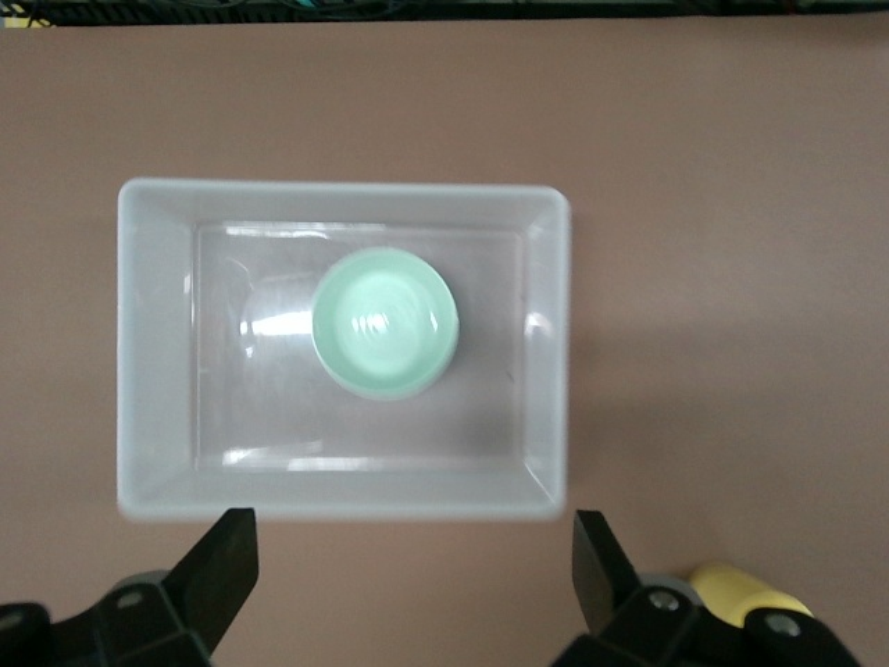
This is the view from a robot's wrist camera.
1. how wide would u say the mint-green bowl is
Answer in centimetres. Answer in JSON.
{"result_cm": 12.3}
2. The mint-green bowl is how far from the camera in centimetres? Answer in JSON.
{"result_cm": 48.3}
